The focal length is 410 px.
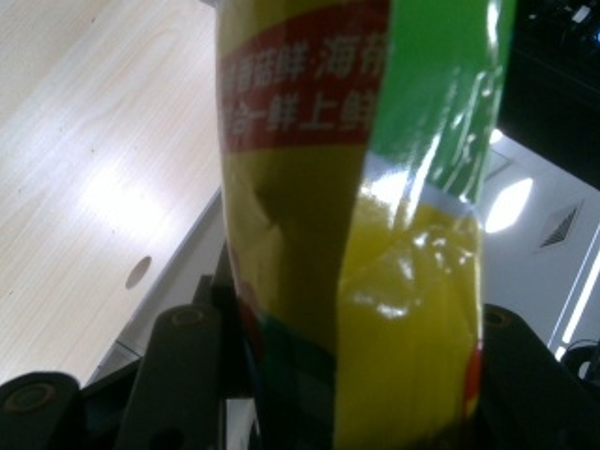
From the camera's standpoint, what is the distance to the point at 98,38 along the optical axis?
0.251m

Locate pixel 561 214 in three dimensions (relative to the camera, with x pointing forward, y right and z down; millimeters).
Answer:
(2993, 1855, -74)

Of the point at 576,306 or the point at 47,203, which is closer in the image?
the point at 47,203

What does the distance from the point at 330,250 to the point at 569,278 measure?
3400 millimetres

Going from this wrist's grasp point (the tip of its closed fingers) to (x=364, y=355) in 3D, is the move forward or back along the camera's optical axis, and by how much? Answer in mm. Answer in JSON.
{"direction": "back", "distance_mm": 55}

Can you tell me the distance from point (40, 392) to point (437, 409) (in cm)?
6.1

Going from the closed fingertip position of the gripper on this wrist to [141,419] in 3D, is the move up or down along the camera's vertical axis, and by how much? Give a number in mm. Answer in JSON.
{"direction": "down", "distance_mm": 20}

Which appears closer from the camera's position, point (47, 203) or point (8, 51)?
point (8, 51)

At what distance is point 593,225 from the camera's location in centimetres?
290.9

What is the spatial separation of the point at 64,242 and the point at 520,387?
0.348 metres

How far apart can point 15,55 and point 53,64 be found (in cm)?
2.7

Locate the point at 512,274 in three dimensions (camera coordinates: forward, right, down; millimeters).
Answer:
(3033, 1536, 359)

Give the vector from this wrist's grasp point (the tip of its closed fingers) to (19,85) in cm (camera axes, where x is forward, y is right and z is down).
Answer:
(10.0, -15.5, -8.3)

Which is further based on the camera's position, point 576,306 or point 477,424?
point 576,306

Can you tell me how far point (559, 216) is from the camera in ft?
9.859

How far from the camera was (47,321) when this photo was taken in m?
0.363

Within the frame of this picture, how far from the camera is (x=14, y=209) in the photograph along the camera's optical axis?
25.3 cm

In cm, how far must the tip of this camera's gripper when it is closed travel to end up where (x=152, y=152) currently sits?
33.0

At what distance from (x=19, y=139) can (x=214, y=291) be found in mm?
214

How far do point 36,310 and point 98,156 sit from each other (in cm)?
14.6

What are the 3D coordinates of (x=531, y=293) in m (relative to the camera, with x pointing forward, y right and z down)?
(2.968, 1.633, 0.484)

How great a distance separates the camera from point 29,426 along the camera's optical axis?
0.179 ft

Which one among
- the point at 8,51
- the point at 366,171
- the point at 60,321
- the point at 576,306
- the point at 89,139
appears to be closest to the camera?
the point at 366,171

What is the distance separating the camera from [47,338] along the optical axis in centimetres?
37.8

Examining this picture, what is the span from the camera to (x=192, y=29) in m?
0.351

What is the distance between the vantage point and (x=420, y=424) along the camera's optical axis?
0.198 feet

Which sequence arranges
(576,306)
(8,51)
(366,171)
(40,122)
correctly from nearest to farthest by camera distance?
(366,171) → (8,51) → (40,122) → (576,306)
